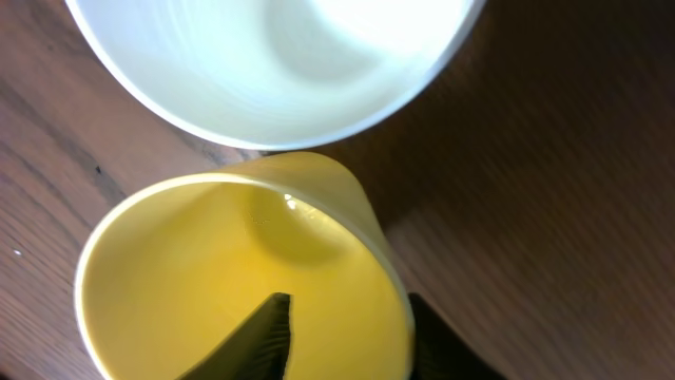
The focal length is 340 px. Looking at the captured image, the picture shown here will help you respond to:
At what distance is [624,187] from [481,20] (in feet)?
0.304

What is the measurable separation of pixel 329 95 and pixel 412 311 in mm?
91

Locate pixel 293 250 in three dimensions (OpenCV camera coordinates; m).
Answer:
(-0.020, 0.027, 0.153)

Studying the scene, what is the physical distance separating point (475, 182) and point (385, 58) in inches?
2.54

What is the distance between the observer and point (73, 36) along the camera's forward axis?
144 mm

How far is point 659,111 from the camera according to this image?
0.439 ft

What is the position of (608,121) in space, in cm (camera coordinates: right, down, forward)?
(10.8, -2.8, 13.7)

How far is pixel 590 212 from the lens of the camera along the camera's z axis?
14.7 centimetres

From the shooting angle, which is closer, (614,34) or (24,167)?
(614,34)

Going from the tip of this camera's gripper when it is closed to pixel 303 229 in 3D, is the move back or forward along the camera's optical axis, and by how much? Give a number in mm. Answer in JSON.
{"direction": "forward", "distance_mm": 59}

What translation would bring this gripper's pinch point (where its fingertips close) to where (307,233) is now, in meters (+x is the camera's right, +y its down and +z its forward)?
(-0.013, -0.014, 0.059)

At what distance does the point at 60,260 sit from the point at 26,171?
48 millimetres

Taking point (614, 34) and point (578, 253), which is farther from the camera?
point (578, 253)

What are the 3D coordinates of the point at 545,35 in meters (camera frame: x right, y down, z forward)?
(0.079, -0.060, 0.130)

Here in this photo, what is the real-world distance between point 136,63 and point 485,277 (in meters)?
0.157

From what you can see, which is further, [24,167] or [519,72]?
[24,167]

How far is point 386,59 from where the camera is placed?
0.449 feet

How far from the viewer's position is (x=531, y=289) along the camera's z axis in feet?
0.523

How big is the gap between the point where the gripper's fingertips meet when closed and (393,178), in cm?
7.2

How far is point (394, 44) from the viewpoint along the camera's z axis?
13.5cm

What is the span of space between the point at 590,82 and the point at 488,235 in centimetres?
7.3

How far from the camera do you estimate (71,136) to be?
15.7cm

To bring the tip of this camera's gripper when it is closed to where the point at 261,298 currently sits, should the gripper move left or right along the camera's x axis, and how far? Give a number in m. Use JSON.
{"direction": "left", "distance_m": 0.029}

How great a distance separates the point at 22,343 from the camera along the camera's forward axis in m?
0.194

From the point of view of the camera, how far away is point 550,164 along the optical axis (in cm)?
14.3
